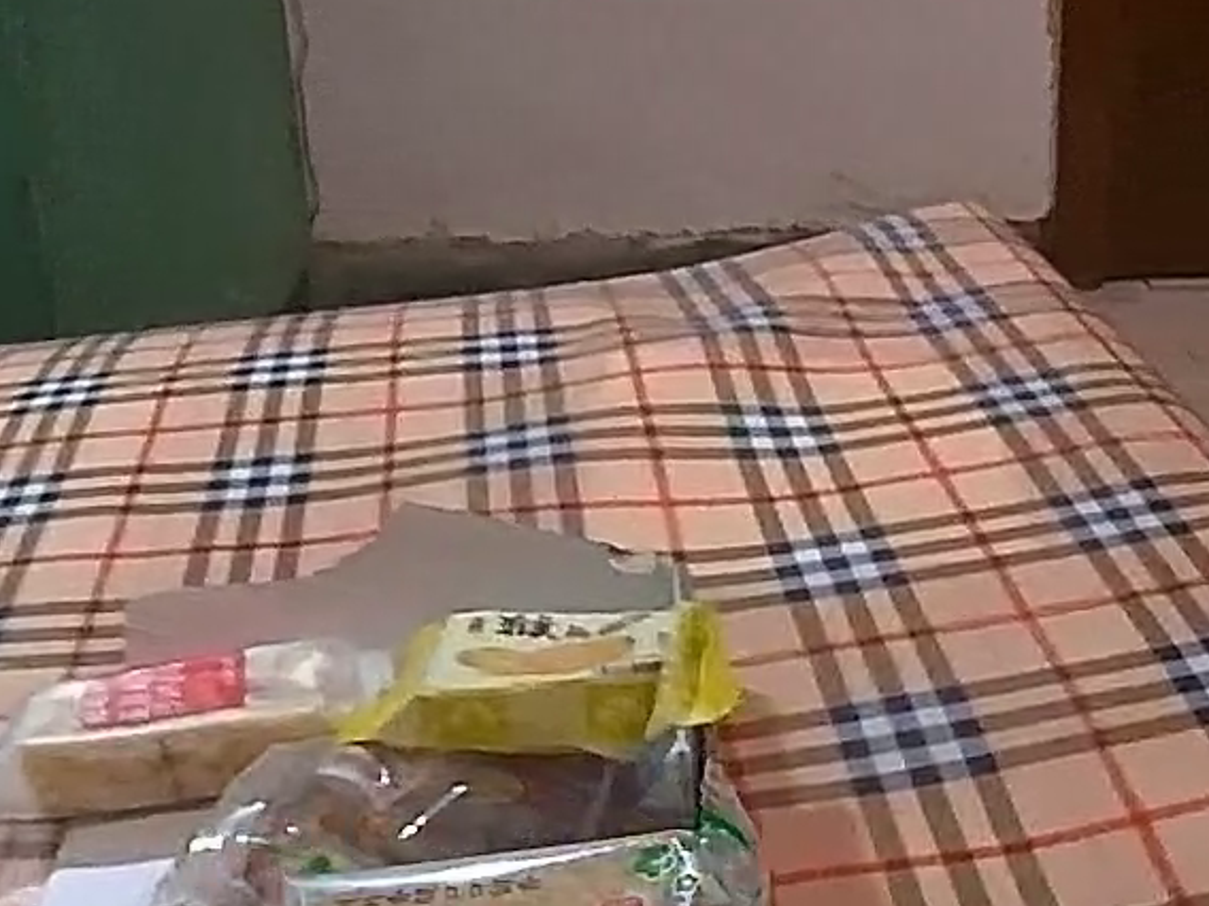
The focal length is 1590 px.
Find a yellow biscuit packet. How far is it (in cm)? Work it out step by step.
Pixel: (503, 679)
Edge pixels: (384, 690), (733, 679)
Size in the image = sqrt((733 - 384)^2 + (690 - 679)^2) = 349 px
Physical size: about 8.0 cm
Depth = focal length * physical size / size in the image = 1590 * 8.0 / 349 = 36.4 cm
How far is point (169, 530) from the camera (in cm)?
54.9
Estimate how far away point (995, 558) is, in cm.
48.2
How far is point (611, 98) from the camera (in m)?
1.68
